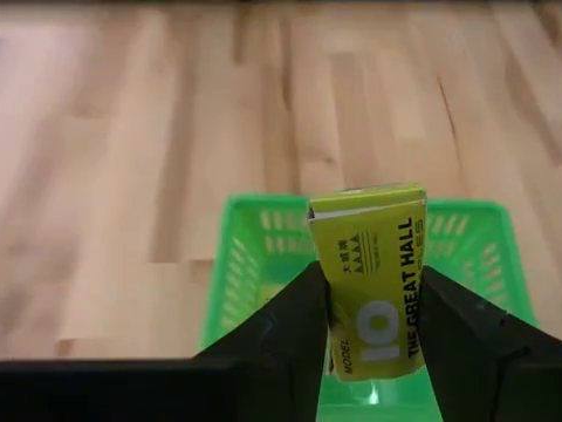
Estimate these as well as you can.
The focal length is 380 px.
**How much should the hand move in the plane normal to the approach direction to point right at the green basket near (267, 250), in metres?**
left by 0.06, then down by 0.05

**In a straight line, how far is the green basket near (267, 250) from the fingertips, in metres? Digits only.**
0.16

